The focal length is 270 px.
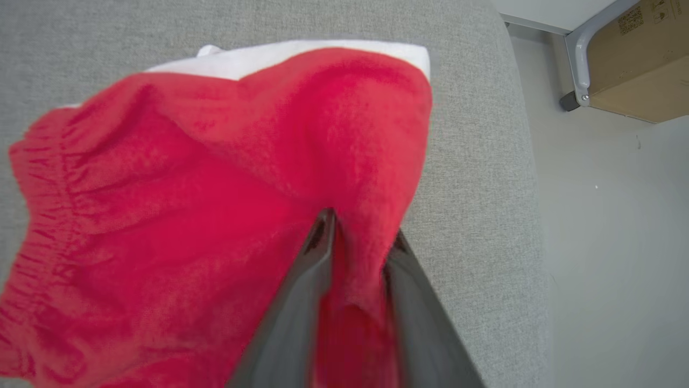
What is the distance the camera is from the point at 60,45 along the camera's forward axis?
128mm

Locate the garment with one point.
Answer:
[215,189]

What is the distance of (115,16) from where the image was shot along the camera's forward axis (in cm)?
13.6

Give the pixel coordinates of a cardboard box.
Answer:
(640, 59)

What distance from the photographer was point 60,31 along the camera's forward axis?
12.9cm

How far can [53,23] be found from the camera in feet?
0.425

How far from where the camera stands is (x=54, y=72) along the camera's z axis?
0.126 metres
